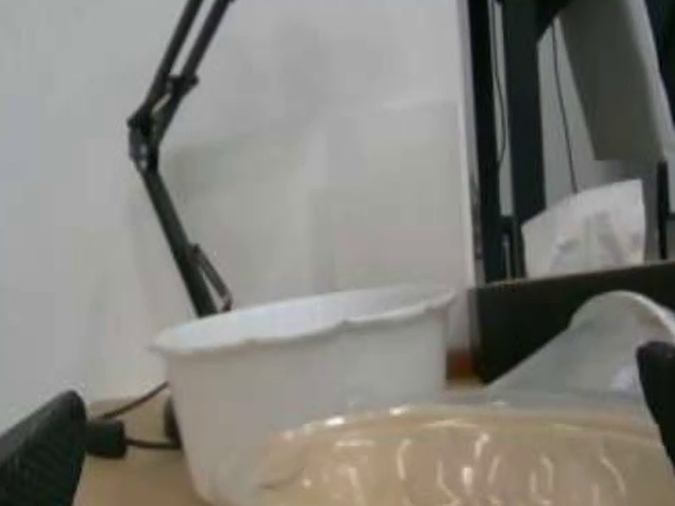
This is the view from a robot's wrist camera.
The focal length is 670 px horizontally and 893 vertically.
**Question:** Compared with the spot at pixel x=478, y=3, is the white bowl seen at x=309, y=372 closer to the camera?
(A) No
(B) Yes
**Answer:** (B) Yes

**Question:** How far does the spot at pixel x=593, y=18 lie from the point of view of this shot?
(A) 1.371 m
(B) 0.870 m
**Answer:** (A) 1.371 m

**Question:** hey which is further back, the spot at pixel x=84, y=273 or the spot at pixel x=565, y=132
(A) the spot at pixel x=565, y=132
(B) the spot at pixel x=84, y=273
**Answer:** (A) the spot at pixel x=565, y=132

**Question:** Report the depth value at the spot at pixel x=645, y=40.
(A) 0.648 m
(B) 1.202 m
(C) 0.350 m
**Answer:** (B) 1.202 m

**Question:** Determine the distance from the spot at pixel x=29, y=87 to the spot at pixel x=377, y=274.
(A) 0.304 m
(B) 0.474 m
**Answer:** (B) 0.474 m

